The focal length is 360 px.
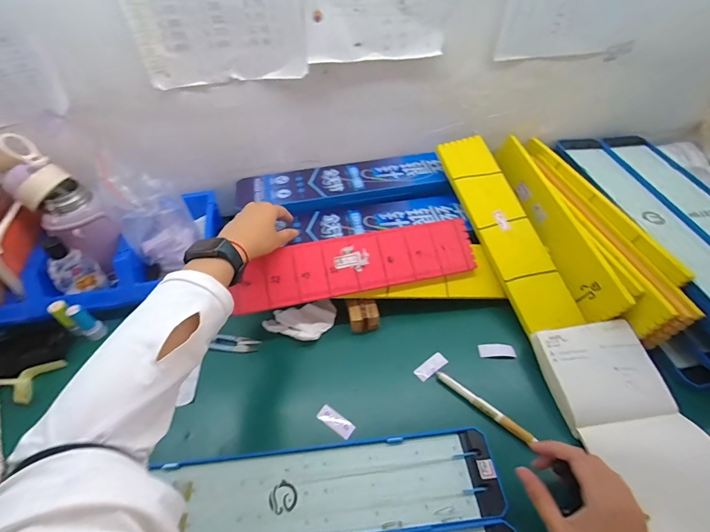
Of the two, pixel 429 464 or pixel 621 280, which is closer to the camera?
pixel 429 464

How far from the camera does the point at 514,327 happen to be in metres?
0.52

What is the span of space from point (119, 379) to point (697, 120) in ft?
3.40

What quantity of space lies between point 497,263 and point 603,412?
221mm

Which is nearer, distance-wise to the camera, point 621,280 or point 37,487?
point 37,487

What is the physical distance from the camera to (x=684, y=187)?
60.2 centimetres

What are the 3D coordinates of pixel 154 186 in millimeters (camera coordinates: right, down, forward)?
(-295, -117, 535)

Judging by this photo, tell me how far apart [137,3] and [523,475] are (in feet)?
2.23

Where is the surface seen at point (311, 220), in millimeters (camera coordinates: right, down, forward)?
(-69, -72, 582)

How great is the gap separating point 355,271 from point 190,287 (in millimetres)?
235

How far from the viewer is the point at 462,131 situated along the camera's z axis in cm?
66.3

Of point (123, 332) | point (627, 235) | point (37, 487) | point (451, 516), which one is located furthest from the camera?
point (627, 235)

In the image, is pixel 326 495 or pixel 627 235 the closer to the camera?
pixel 326 495

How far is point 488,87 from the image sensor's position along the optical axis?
1.991 feet

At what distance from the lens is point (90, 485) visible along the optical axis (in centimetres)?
19.2

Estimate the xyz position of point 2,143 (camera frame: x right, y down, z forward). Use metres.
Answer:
(-0.447, -0.155, 0.462)

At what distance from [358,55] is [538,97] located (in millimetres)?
339

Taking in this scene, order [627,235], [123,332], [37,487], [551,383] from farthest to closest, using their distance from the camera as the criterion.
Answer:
[627,235]
[551,383]
[123,332]
[37,487]

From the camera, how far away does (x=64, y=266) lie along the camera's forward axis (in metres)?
0.50

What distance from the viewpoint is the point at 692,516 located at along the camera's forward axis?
0.38 meters

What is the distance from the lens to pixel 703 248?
1.709 feet

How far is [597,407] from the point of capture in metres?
0.42

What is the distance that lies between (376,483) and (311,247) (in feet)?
0.97
